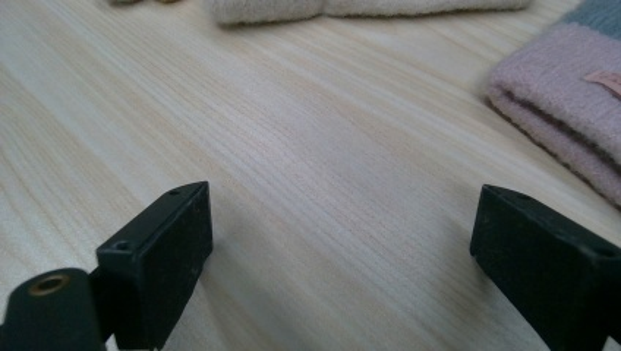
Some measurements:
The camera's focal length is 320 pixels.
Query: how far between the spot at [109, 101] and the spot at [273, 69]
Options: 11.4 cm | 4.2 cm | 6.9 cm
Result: 6.9 cm
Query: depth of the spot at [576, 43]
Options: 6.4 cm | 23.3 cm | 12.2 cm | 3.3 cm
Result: 12.2 cm
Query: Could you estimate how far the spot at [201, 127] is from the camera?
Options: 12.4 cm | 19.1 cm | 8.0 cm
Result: 12.4 cm
